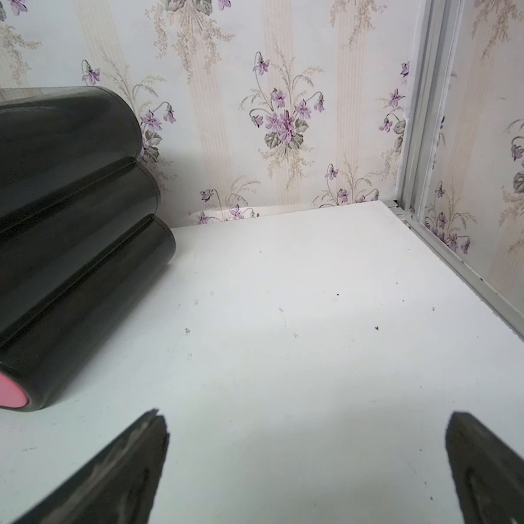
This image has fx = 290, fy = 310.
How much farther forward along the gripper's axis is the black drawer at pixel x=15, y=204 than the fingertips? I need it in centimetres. roughly 11.9 centimetres
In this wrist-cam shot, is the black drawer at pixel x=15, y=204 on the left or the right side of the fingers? left
